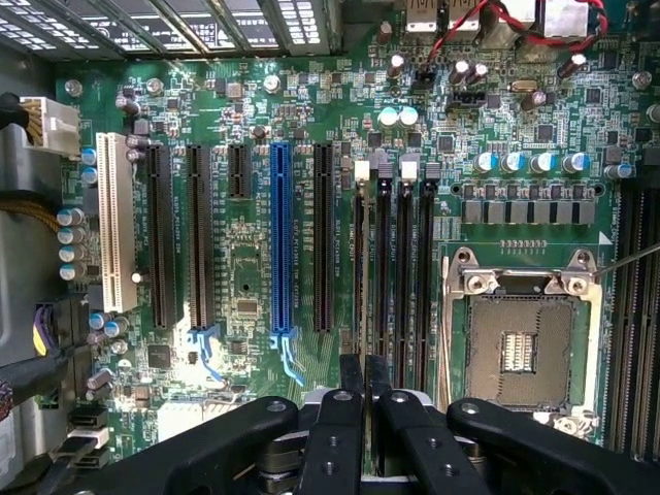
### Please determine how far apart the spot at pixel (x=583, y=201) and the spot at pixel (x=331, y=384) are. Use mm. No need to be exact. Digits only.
147

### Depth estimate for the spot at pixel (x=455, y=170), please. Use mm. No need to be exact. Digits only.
191

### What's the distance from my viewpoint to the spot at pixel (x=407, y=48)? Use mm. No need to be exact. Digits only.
187

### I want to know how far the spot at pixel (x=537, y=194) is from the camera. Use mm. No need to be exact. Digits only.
189

